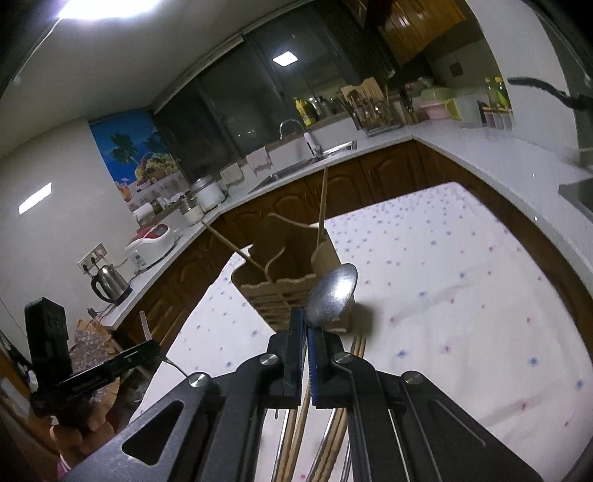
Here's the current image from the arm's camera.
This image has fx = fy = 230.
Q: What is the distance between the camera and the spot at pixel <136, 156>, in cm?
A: approximately 163.5 cm
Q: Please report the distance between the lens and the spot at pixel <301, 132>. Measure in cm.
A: approximately 166.3 cm
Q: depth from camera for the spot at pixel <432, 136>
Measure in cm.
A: approximately 83.0 cm
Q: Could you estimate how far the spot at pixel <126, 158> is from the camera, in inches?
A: approximately 60.4 in
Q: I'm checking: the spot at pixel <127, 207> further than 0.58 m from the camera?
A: yes
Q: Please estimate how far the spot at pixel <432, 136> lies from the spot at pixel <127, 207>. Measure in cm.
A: approximately 208.7 cm
